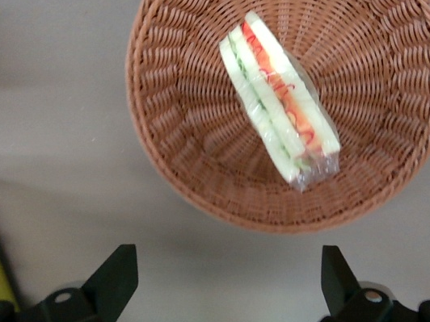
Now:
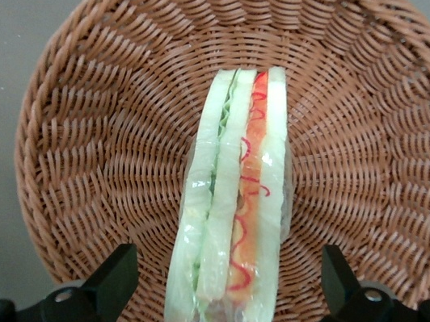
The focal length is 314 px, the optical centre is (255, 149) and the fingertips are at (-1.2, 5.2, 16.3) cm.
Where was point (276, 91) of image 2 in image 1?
[258, 28]
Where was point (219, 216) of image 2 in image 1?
[276, 116]
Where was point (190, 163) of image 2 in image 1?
[242, 103]
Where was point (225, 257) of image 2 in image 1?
[293, 132]
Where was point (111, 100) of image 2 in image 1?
[173, 71]
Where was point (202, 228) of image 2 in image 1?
[272, 128]
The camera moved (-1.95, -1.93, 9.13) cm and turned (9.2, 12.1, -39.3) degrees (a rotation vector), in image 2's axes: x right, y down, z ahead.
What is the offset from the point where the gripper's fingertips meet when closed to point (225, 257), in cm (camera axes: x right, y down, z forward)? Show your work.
Same point in image 1: (293, 132)
Lens distortion: small
Corrected for the turn = (293, 132) rotated by (-9.2, -12.1, 39.3) degrees = (217, 185)
Disparity in y = 185 − 257 = -72 px
Pixels from centre = 185 − 149 = 36 px
Depth = (focal length × move down − pixels from centre × move ahead) ÷ disparity = (314 × (-1.93) − 36 × 9.13) ÷ (-72) = (-606.02 − 328.68) ÷ (-72) = -934.7 ÷ (-72) = 13.0 cm
Right of the camera = (x − centre x) × depth ÷ focal length = (225 − 255) × 13.0 ÷ 314 = -1.2 cm
Down from the camera = (y − centre y) × depth ÷ focal length = (257 − 149) × 13.0 ÷ 314 = 4.5 cm
From the fingertips = (right, down, depth) − fingertips = (-1.2, 4.5, 13.0) − (-1.2, 5.2, 16.3) = (0.0, -0.7, -3.3) cm
Would closing now pinch that exact spot? maybe
